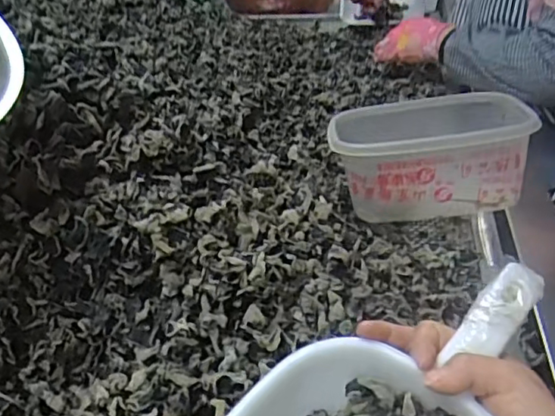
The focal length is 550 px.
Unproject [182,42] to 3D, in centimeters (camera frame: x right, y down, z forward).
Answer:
(-16.7, -29.2, 96.4)

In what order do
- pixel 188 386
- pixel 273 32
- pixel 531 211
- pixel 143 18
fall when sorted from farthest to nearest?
1. pixel 273 32
2. pixel 143 18
3. pixel 531 211
4. pixel 188 386

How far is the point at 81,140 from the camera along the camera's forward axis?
1.523ft

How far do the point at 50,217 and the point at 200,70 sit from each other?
1.635ft

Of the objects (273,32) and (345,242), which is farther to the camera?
(273,32)

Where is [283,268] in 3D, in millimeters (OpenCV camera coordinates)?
(5, 51, 467)

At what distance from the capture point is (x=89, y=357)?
41.2cm

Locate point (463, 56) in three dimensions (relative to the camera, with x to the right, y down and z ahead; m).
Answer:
(0.265, -0.217, 0.793)

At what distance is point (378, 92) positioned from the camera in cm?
93.8

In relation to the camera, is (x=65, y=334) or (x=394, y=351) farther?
(x=65, y=334)

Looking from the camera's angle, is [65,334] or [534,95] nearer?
[65,334]

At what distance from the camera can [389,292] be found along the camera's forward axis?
50.3cm

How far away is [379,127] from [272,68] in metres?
0.31

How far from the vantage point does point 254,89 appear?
2.774 ft

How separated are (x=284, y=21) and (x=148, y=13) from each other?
0.35 metres

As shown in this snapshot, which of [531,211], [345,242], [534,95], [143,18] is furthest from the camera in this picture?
[143,18]

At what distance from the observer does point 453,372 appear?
0.32 metres

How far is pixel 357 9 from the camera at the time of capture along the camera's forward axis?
117.3 cm

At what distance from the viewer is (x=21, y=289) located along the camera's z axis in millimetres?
414

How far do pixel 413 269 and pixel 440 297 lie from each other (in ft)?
0.17

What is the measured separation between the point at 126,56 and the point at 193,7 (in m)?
0.43

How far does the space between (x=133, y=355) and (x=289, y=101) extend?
1.866 feet

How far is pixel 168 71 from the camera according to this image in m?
0.80
